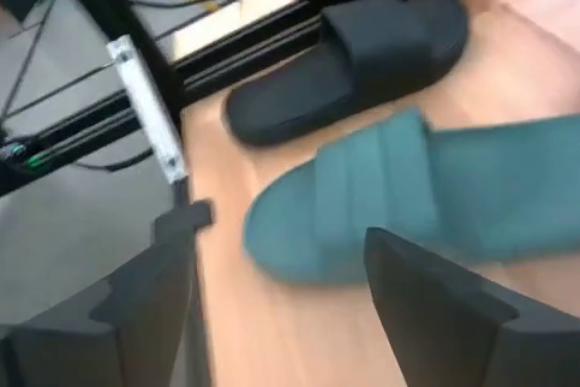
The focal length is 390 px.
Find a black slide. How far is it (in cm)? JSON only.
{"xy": [388, 49], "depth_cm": 31.3}
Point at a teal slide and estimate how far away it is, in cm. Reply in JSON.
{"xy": [508, 192], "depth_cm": 22.3}
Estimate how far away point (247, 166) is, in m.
0.371
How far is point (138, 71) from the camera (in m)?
0.402
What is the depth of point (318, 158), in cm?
27.3
